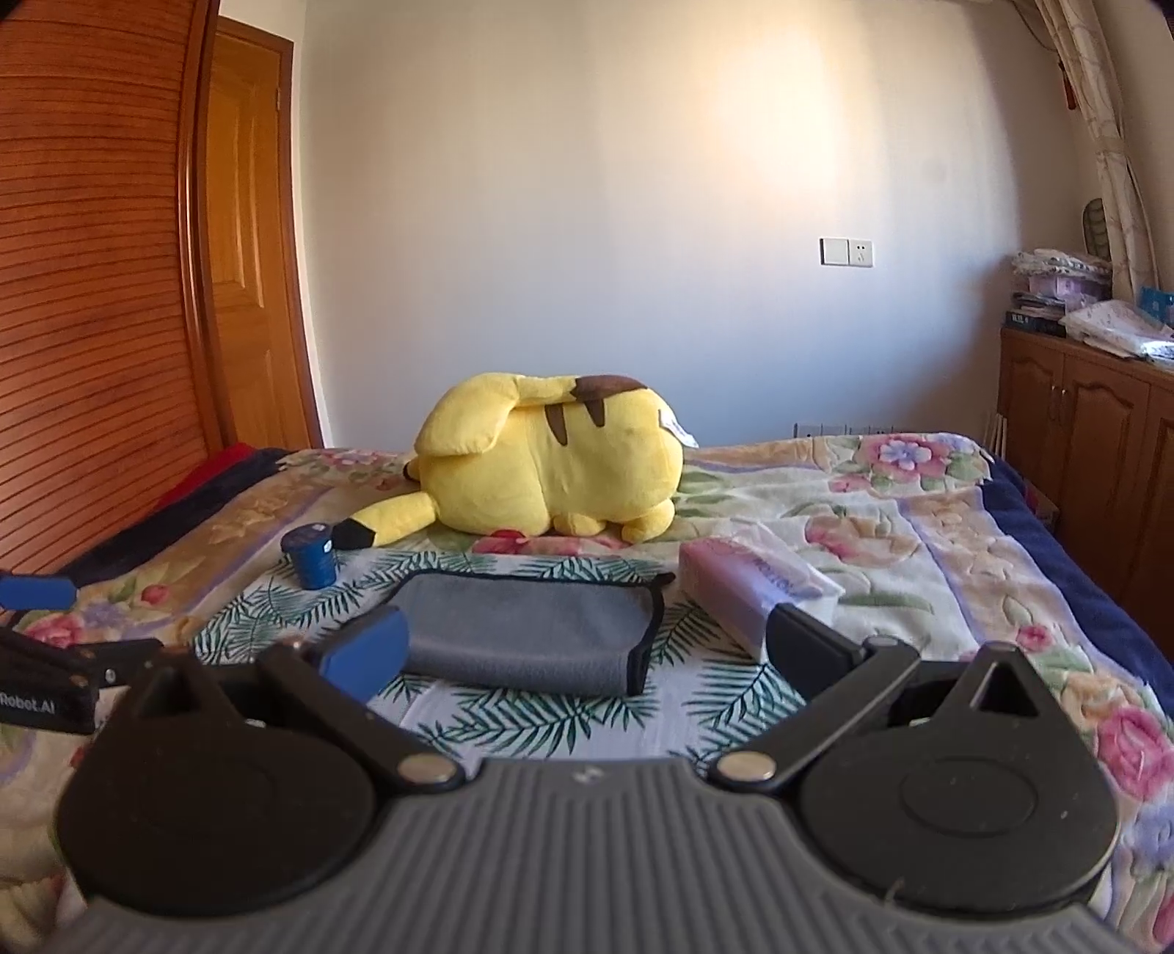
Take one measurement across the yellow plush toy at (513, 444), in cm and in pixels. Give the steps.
Actual size ~ 21.4 cm
Endpoints: (512, 374), (515, 530)
Size in the image = sqrt((515 - 512)**2 + (530 - 374)**2) = 156 px
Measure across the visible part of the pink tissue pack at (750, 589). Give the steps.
Actual size ~ 9.5 cm
Endpoints: (718, 623), (789, 548)
Size in the image = sqrt((789 - 718)**2 + (623 - 548)**2) = 103 px
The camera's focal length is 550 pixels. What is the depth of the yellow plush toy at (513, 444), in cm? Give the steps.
Distance = focal length * actual size / size in the image = 550 * 21.4 / 156 = 75.4 cm
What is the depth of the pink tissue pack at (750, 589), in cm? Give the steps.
Distance = focal length * actual size / size in the image = 550 * 9.5 / 103 = 50.7 cm
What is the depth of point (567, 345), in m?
1.677
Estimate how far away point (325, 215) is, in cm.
165.0
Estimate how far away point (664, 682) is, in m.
0.427
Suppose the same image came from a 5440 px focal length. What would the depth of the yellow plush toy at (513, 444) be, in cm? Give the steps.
Distance = focal length * actual size / size in the image = 5440 * 21.4 / 156 = 746.3 cm
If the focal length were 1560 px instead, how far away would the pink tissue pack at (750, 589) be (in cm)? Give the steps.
Distance = focal length * actual size / size in the image = 1560 * 9.5 / 103 = 143.9 cm
